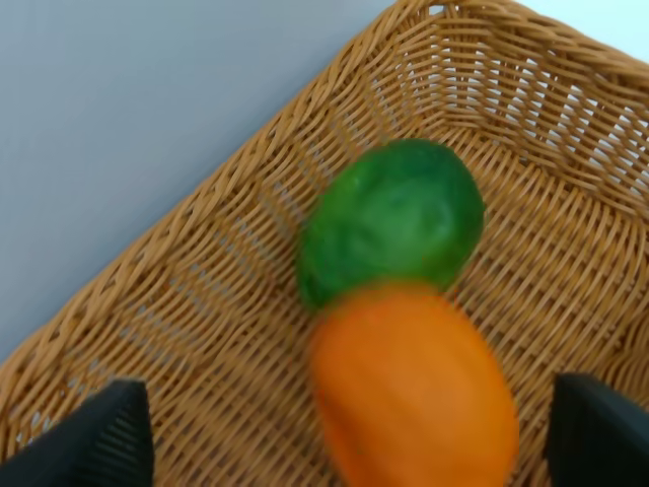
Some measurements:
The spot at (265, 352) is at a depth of 26.3 cm.
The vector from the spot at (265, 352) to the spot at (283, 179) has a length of 7.4 cm.
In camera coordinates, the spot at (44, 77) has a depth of 20.3 cm.
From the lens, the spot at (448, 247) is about 22.6 cm away.
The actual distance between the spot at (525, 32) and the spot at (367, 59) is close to 6.8 cm.
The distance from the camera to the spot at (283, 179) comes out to 26.0 cm.
